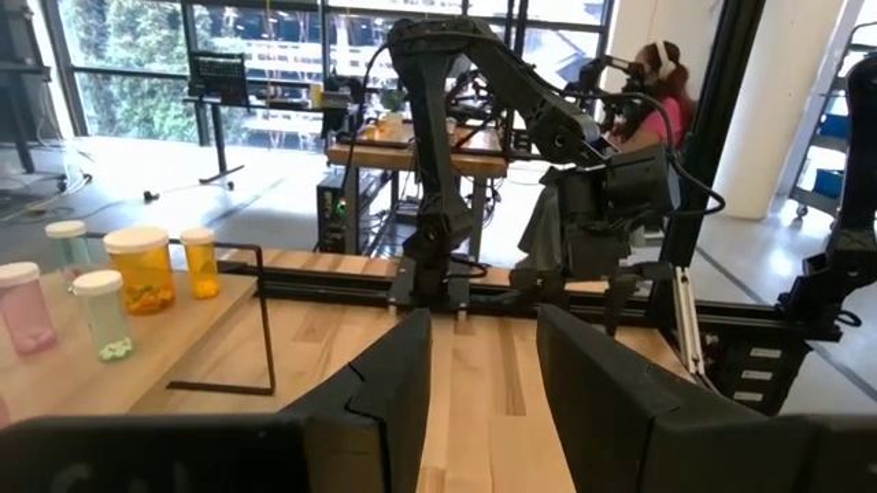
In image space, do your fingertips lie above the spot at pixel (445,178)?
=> No
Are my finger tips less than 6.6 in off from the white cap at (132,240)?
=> No
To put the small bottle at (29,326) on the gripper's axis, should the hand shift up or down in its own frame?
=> Down
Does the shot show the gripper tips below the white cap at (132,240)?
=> Yes
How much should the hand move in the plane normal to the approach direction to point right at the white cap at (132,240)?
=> Left 26.2 cm; down 5.8 cm
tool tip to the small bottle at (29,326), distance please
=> 36.8 cm
